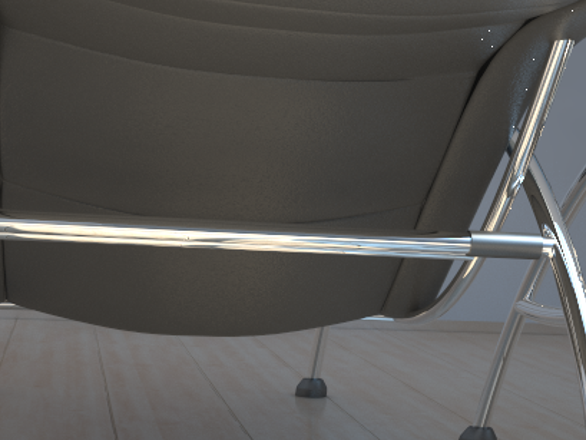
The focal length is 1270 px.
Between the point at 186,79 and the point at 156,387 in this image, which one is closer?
the point at 186,79

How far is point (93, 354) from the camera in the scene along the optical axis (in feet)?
11.5

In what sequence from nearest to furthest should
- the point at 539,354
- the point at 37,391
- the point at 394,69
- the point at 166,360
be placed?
1. the point at 394,69
2. the point at 37,391
3. the point at 166,360
4. the point at 539,354

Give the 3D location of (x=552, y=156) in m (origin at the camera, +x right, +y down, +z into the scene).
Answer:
(0.96, -0.23, 4.67)

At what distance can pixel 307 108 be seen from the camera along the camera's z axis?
1.47 metres

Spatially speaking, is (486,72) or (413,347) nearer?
(486,72)

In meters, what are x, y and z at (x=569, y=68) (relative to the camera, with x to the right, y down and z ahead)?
(1.02, -0.56, 4.67)

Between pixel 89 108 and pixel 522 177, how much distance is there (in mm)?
505

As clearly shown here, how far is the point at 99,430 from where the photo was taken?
7.97ft

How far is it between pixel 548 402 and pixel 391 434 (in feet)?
2.19

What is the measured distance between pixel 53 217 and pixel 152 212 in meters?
0.26

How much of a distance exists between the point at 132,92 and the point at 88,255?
0.34 m

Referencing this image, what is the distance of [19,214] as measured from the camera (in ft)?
4.53

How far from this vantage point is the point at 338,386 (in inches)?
123

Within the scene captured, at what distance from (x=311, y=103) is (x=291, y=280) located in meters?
0.37

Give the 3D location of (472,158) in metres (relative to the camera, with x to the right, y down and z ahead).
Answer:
(0.23, -0.08, 1.63)

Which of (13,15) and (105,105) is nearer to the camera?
(13,15)

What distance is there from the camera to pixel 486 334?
15.0ft

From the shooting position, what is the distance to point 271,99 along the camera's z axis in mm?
1453

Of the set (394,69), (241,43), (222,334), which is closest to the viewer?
(241,43)

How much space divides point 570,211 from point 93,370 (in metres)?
1.59

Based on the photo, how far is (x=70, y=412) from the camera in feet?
8.58

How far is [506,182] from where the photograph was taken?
1490 mm
